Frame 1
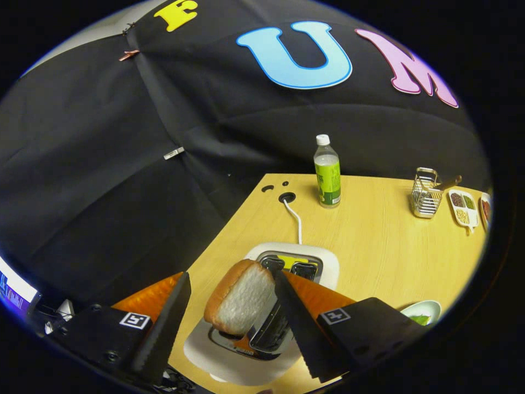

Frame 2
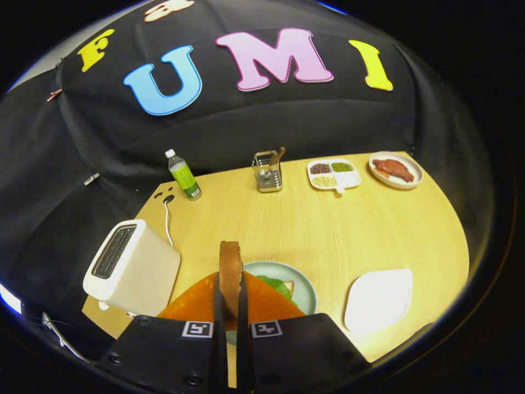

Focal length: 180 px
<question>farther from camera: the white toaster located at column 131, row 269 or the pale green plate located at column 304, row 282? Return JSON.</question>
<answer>{"value": "pale green plate"}</answer>
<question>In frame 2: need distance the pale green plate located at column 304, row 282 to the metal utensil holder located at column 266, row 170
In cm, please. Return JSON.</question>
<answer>{"value_cm": 35.7}</answer>
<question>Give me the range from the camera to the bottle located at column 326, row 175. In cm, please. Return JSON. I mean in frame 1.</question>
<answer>{"value_cm": 43.3}</answer>
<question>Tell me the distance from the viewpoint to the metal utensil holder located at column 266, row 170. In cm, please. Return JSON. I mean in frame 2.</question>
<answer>{"value_cm": 51.8}</answer>
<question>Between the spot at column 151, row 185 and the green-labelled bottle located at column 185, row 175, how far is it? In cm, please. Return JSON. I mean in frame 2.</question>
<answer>{"value_cm": 45.2}</answer>
